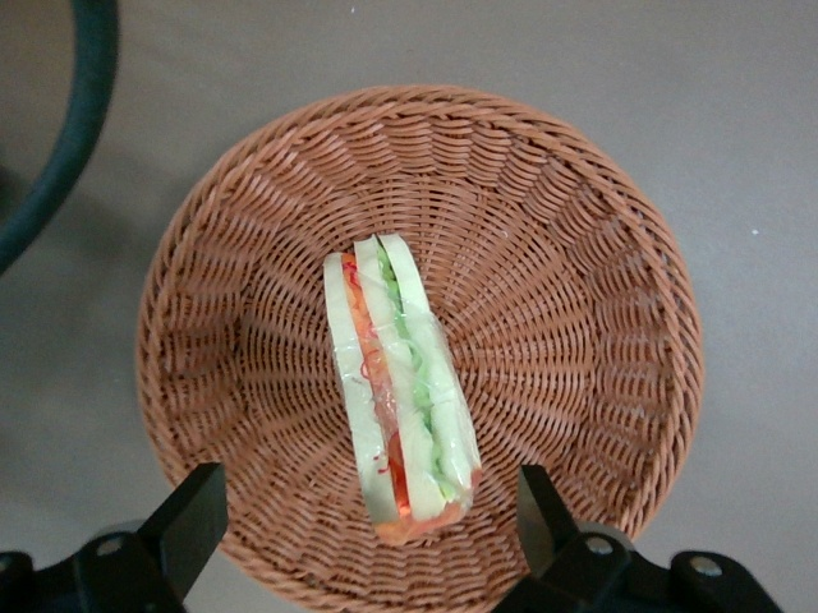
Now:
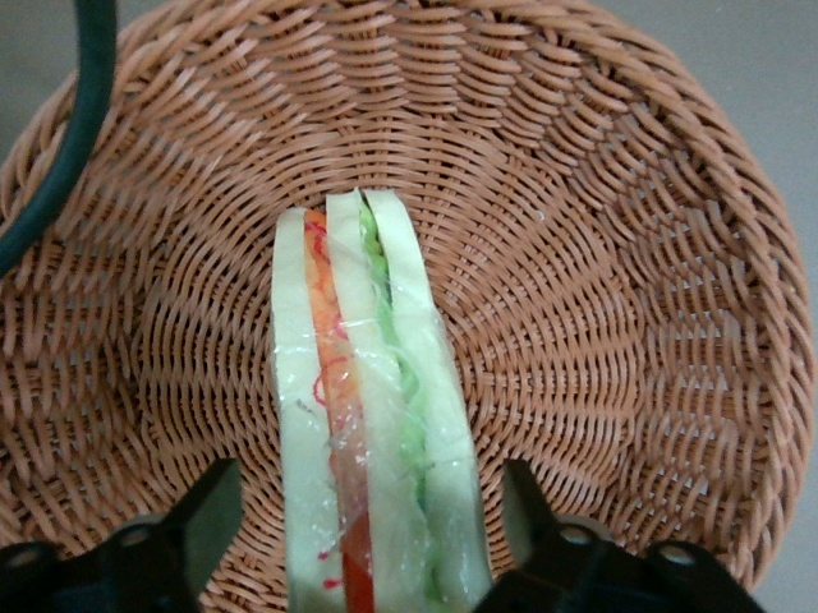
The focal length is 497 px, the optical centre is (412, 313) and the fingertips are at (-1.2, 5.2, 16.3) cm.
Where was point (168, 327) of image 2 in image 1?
[258, 342]
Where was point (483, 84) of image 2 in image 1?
[450, 153]
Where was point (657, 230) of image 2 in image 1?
[586, 235]
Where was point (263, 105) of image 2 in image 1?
[305, 187]
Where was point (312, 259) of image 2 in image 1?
[350, 289]
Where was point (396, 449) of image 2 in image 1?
[411, 398]
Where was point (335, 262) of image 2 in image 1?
[364, 288]
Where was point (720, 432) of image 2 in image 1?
[646, 372]
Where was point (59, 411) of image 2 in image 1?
[199, 405]
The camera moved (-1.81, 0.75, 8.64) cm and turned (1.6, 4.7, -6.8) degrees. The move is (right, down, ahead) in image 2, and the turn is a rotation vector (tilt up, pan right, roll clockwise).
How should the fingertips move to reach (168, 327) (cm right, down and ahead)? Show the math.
In image 1: (258, 342)
Lens distortion: small
Without the rotation = (258, 342) rotated by (-1.6, -4.7, 6.8) degrees = (209, 335)
Shift in x = 209 - 168 = 41 px
Pixels from centre = 209 - 412 = -203 px
Depth = (focal length · move right - pixels from centre · move ahead) / shift = (497 · (-1.81) - (-203) · 8.64) / 41 = (-899.57 - (-1753.92)) / 41 = 854.35 / 41 = 20.8 cm
Right of the camera = (x - centre x) · depth / focal length = (168 - 412) · 20.8 / 497 = -10.2 cm
Down from the camera = (y - centre y) · depth / focal length = (327 - 313) · 20.8 / 497 = 0.6 cm
From the fingertips = (right, down, depth) - fingertips = (-10.2, 0.6, 20.8) - (-1.2, 5.2, 16.3) = (-9.0, -4.6, 4.5) cm
Between the fingers? no
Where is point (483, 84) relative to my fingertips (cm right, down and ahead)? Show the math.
In image 1: (450, 153)
Lens distortion: small
Without the rotation = (450, 153) rotated by (-1.6, -4.7, 6.8) degrees = (427, 172)
Shift in y = 172 - 84 = 88 px
Pixels from centre = 172 - 313 = -141 px
Depth = (focal length · move down - pixels from centre · move ahead) / shift = (497 · 0.75 - (-141) · 8.64) / 88 = (372.75 - (-1218.24)) / 88 = 1590.99 / 88 = 18.1 cm
Right of the camera = (x - centre x) · depth / focal length = (483 - 412) · 18.1 / 497 = 2.6 cm
Down from the camera = (y - centre y) · depth / focal length = (84 - 313) · 18.1 / 497 = -8.3 cm
From the fingertips = (right, down, depth) - fingertips = (2.6, -8.3, 18.1) - (-1.2, 5.2, 16.3) = (3.8, -13.5, 1.8) cm
Between the fingers? no
